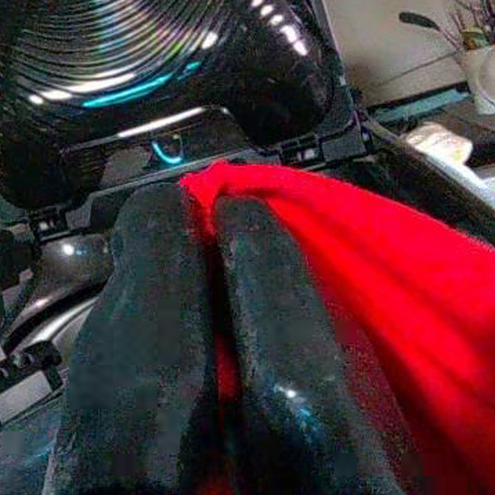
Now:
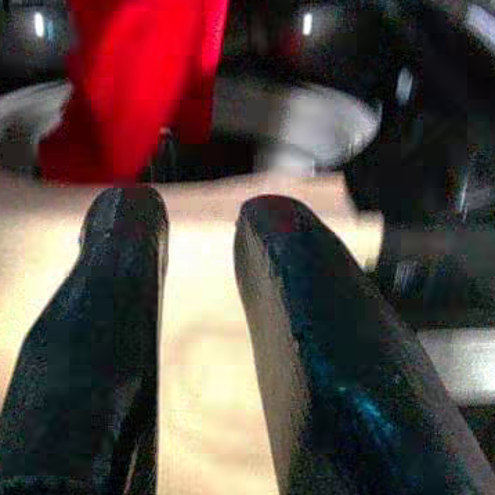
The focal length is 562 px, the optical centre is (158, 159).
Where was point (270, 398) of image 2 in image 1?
on the gripper
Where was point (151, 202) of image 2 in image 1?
on the gripper
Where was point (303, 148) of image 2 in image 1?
hidden
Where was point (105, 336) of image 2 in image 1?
on the gripper
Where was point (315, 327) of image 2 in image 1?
on the gripper
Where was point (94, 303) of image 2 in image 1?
on the gripper
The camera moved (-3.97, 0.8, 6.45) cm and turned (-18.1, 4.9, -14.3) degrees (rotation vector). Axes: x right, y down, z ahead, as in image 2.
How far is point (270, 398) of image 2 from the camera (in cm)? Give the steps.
Same point in image 1: it moves with the camera, so can't triangulate
Depth ≈ 7.4 cm
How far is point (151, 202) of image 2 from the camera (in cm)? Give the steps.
Same point in image 1: it moves with the camera, so can't triangulate
Depth ≈ 9.3 cm
